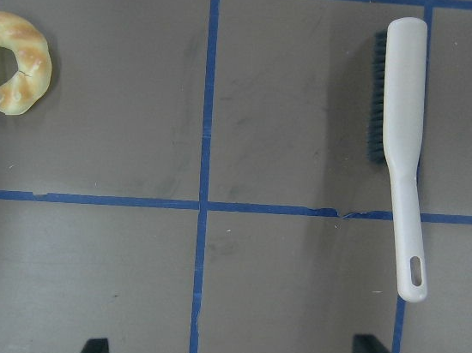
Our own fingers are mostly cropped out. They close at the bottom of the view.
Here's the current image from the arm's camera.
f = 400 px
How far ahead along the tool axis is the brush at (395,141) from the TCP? Roughly 0.24 m.
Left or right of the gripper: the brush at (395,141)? Looks like right.
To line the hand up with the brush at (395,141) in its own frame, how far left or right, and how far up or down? It's 0.18 m to the right and 0.10 m up in the gripper's frame.
